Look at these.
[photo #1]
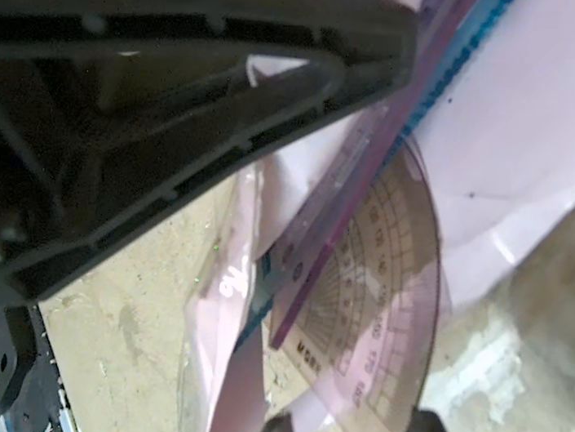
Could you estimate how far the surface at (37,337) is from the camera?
31.7 centimeters
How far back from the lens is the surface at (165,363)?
22.9 centimeters
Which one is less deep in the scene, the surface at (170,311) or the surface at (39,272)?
The surface at (39,272)
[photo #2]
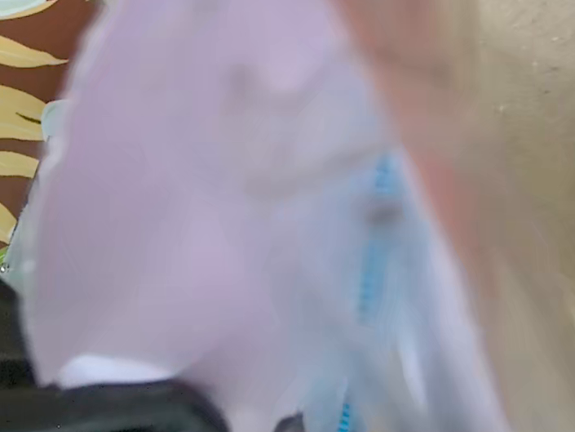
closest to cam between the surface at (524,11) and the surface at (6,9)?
The surface at (524,11)
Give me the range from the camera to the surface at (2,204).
59.9 centimeters
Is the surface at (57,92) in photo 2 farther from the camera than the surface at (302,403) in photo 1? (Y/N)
Y
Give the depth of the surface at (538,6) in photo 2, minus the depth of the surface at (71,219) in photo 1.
6.7 centimeters
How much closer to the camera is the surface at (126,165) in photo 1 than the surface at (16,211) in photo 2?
51.2 centimeters
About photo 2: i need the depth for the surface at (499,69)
17.3 centimeters
